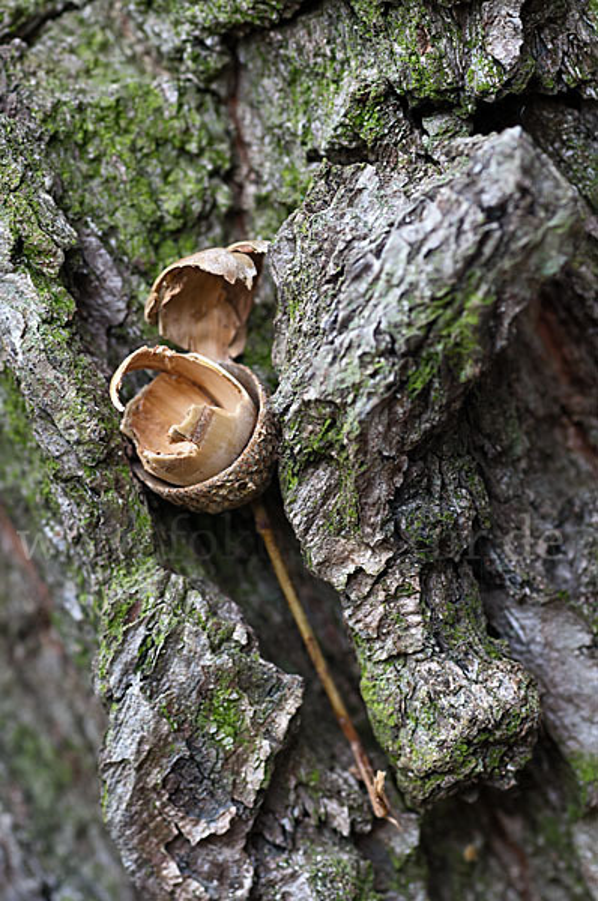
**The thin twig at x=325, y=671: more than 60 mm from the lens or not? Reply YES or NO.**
YES

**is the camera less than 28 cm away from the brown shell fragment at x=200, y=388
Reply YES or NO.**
YES

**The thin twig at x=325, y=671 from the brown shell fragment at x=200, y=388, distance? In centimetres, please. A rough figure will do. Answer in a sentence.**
The thin twig at x=325, y=671 and the brown shell fragment at x=200, y=388 are 3 cm apart.

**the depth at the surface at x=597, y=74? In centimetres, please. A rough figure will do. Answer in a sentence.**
Measured from the camera, the surface at x=597, y=74 is 12 cm away.

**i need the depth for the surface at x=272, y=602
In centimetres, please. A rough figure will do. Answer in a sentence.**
The surface at x=272, y=602 is at a depth of 14 cm.

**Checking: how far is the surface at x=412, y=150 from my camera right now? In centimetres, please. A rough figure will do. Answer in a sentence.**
Along the camera's viewing axis, the surface at x=412, y=150 is 13 cm out.

